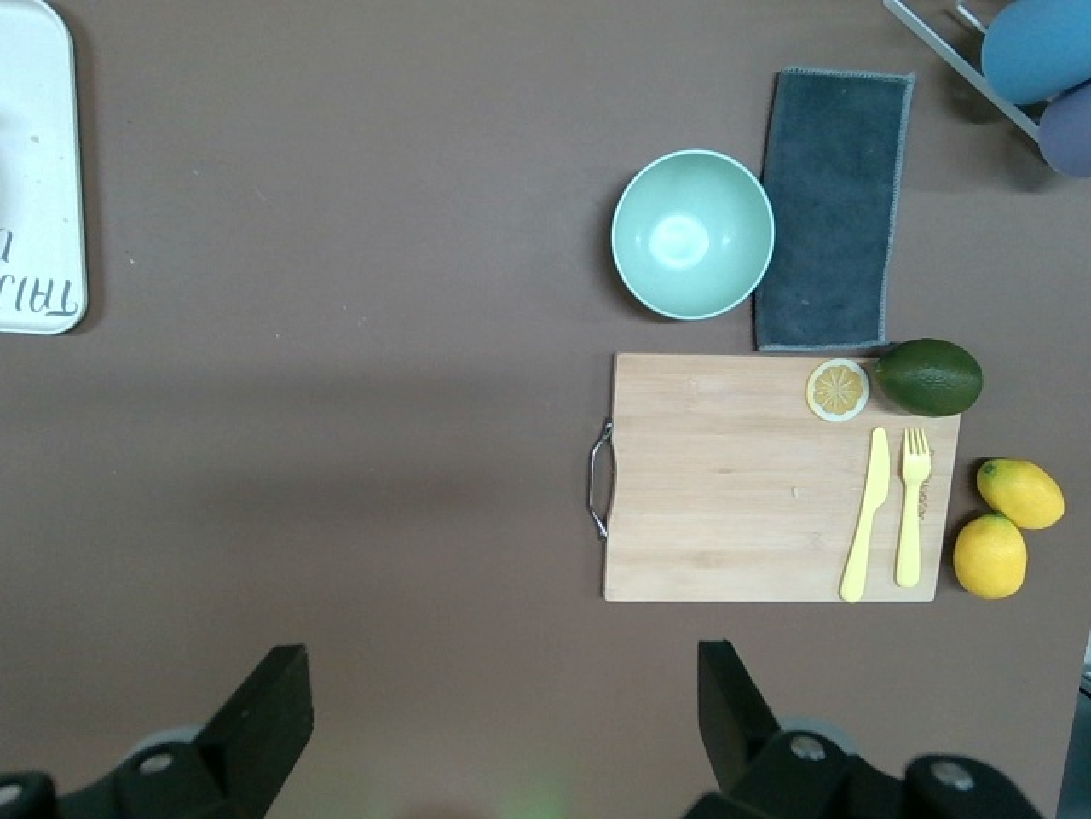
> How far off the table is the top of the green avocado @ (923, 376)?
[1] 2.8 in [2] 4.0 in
[1]
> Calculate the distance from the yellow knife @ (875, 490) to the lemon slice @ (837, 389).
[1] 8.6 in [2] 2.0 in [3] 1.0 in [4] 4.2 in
[4]
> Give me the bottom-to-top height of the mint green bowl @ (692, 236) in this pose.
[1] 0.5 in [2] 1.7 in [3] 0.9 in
[2]
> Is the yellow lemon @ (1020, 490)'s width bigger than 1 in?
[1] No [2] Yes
[2]
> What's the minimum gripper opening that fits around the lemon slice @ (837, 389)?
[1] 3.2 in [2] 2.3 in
[2]
